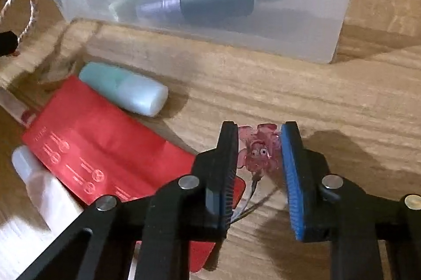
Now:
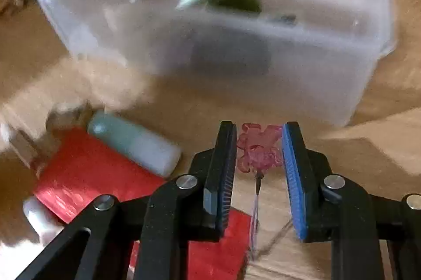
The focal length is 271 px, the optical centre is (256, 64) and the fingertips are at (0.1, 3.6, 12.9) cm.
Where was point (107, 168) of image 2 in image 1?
[95, 113]
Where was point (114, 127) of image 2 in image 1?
[104, 73]
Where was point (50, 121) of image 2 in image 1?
[42, 77]
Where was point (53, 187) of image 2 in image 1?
[41, 136]
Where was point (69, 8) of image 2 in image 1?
out of view
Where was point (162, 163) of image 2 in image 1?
[149, 101]
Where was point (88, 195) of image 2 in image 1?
[75, 143]
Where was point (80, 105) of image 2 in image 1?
[72, 59]
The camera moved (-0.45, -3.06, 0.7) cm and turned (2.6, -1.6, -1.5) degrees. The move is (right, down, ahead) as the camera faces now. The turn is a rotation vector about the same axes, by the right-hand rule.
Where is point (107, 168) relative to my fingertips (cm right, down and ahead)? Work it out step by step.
In image 1: (95, 113)
Lens distortion: too large to triangulate
Depth by eye ≈ 12.4 cm
Right of the camera ≈ -8.2 cm
Down from the camera ≈ 5.7 cm
From the fingertips = (right, down, depth) - fingertips = (-8.2, 5.7, 12.4) - (0.1, 3.6, 12.9) = (-8.3, 2.1, -0.5) cm
Between the fingers? no
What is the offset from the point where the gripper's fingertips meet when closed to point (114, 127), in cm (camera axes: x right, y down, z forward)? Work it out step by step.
In image 1: (104, 73)
Lens distortion: too large to triangulate
Depth by eye ≈ 15.7 cm
Right of the camera ≈ -9.3 cm
Down from the camera ≈ 4.1 cm
From the fingertips = (right, down, depth) - fingertips = (-9.3, 4.1, 15.7) - (0.1, 3.6, 12.9) = (-9.4, 0.5, 2.8) cm
Between the fingers? no
